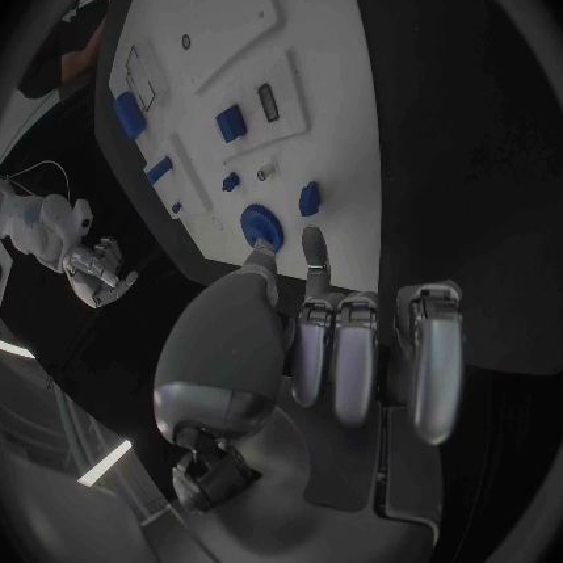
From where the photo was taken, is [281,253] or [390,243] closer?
[390,243]

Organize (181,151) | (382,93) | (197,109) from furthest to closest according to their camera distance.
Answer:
(181,151) > (197,109) > (382,93)

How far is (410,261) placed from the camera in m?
0.153

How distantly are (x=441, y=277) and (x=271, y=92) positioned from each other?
0.204 meters

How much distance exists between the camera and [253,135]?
0.139m

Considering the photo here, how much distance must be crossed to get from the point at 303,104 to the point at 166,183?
0.894 feet

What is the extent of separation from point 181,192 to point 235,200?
0.112m

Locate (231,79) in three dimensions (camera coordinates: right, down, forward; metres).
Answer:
(-0.045, -0.141, 0.114)

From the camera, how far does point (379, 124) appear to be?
0.095 metres

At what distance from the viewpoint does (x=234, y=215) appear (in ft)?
0.838

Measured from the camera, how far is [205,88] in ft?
0.422

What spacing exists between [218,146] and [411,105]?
0.180 m

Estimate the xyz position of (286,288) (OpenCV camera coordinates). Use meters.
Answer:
(0.009, 0.009, 0.314)

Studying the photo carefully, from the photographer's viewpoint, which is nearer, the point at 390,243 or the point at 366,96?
the point at 366,96

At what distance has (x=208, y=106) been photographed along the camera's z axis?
135 millimetres

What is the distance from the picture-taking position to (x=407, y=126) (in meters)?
0.086

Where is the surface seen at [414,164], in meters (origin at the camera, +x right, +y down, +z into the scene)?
(0.098, -0.069, 0.099)

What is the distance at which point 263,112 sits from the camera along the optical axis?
11.9 centimetres

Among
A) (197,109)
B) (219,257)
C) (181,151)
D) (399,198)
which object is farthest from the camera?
(219,257)

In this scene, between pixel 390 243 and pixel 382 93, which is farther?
pixel 390 243

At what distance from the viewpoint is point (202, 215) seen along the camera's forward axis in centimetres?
30.3

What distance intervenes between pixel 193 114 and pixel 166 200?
0.196m

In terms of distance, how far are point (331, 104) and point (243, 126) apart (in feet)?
0.254
